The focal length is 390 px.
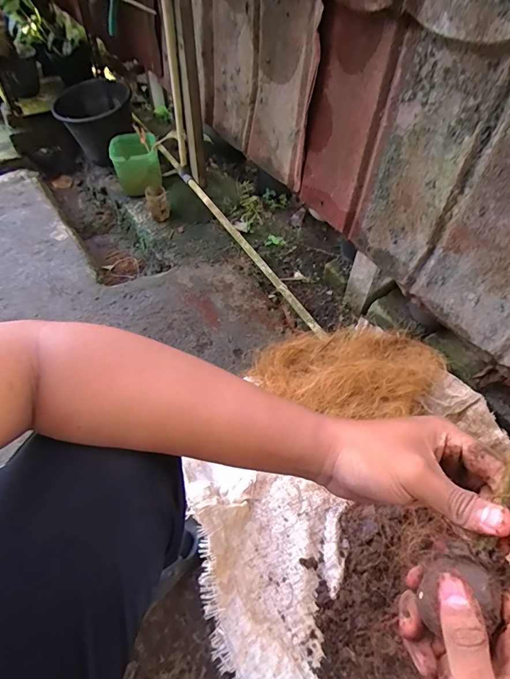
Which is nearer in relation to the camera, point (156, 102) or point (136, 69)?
point (156, 102)

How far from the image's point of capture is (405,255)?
0.735m

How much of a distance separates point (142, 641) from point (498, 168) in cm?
90.2

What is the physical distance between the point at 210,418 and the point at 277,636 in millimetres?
540

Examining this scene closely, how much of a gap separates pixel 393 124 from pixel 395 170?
75 mm

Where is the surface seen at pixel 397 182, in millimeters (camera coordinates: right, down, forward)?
(254, -280, 703)

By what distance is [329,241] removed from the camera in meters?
1.204

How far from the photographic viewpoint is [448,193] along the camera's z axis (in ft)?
2.035

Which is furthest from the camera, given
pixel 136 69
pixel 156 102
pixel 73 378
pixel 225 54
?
pixel 136 69

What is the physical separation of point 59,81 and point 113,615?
1673 millimetres

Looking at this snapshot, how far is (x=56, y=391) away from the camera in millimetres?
287

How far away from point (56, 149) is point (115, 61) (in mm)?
425

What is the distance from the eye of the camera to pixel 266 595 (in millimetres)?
672

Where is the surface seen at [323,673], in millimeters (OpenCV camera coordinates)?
(107, 519, 612)

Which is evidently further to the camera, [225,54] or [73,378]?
[225,54]

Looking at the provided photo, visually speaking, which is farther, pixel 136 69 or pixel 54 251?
pixel 136 69

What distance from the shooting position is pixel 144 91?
1.500 meters

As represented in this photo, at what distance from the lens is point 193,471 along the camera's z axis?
772 millimetres

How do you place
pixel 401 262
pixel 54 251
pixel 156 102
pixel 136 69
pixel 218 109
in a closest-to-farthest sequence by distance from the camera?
pixel 401 262 → pixel 218 109 → pixel 54 251 → pixel 156 102 → pixel 136 69

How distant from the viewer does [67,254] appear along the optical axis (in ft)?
3.866

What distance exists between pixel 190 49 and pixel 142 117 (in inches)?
23.15

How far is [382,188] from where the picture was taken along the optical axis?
727 millimetres

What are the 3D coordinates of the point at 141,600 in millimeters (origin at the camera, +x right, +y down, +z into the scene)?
(-108, 247, 373)
